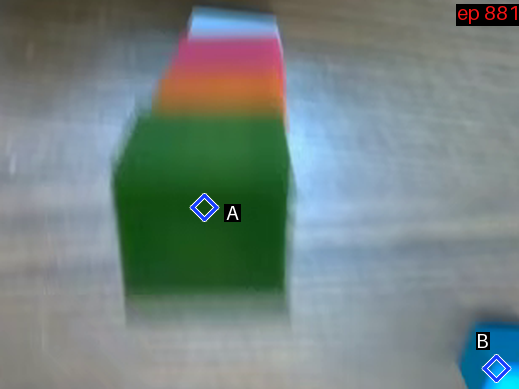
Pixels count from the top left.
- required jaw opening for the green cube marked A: 2.5 centimetres
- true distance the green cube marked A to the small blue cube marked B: 17.7 centimetres
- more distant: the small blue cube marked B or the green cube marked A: The small blue cube
